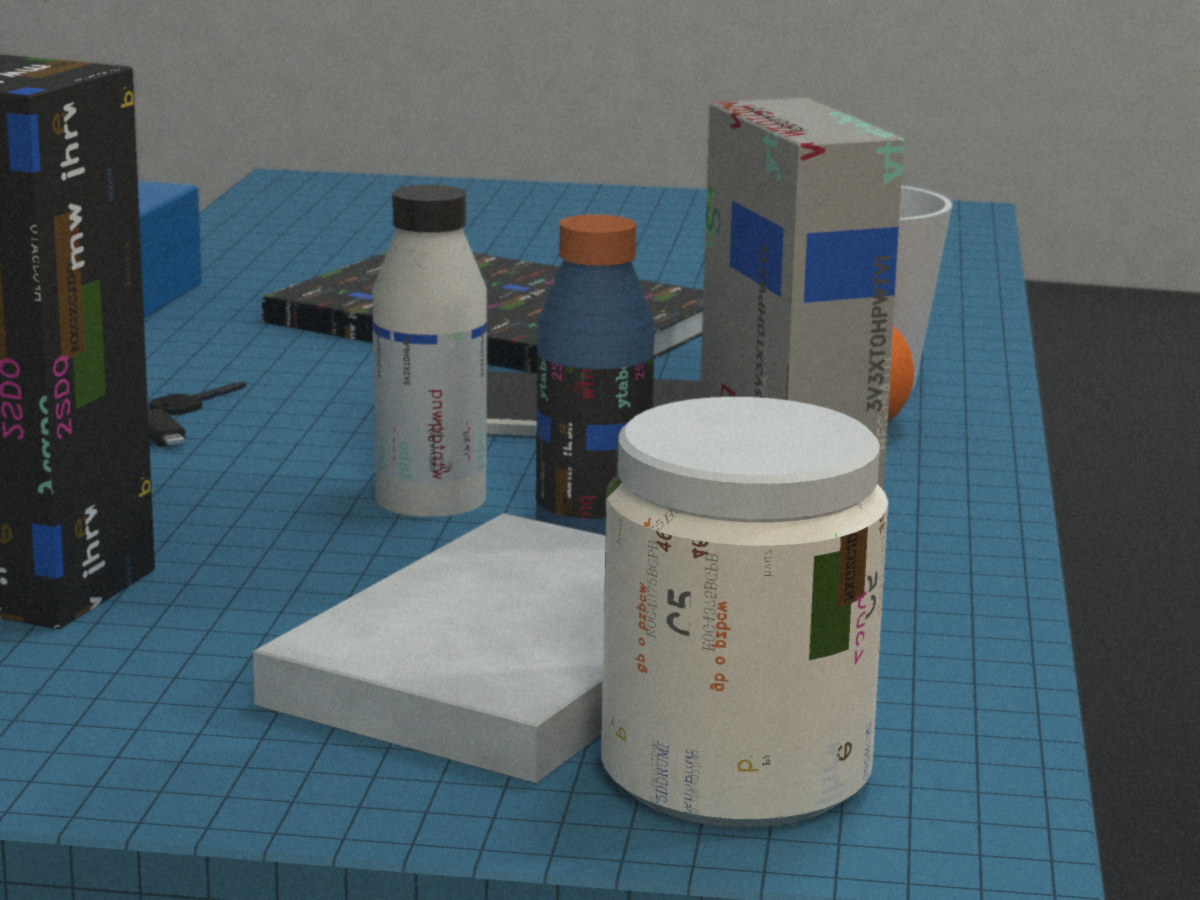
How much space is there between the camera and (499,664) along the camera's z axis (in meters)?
0.813

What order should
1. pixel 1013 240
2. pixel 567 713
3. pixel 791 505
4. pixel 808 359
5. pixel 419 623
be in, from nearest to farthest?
pixel 791 505 → pixel 567 713 → pixel 419 623 → pixel 808 359 → pixel 1013 240

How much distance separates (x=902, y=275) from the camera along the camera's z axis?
45.19 inches

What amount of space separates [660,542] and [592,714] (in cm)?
9.9

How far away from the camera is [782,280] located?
0.898 meters

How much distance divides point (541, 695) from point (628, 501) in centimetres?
8.6

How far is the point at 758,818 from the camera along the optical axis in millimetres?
743

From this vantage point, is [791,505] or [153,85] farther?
[153,85]

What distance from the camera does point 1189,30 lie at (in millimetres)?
3768

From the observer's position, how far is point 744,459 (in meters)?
0.726

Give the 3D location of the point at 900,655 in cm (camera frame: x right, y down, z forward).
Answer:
(10.8, 7.4, 87.9)

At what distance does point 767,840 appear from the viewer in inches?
29.26

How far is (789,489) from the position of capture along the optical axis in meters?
0.714

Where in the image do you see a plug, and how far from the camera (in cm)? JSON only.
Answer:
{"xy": [164, 429], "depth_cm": 108.4}

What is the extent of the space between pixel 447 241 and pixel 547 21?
307.5cm

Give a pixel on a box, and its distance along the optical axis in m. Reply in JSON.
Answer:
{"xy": [460, 652], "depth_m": 0.822}

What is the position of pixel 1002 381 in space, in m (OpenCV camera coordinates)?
(0.199, -0.034, 1.203)

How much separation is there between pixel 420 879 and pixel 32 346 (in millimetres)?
255

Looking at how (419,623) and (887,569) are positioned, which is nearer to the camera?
(419,623)
